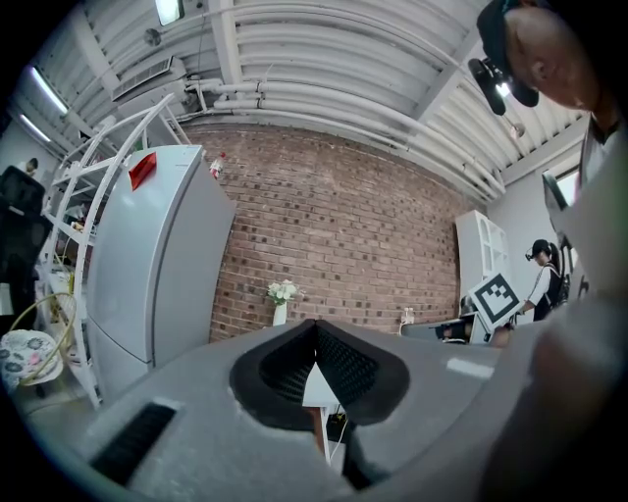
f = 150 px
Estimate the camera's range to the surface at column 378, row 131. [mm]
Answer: 1190
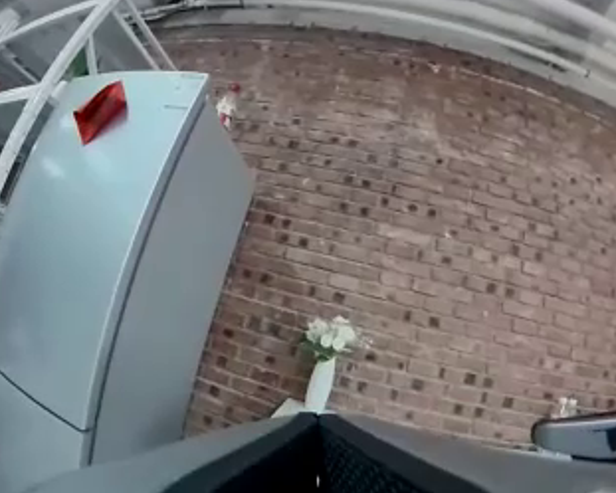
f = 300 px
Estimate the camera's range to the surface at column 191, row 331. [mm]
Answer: 904
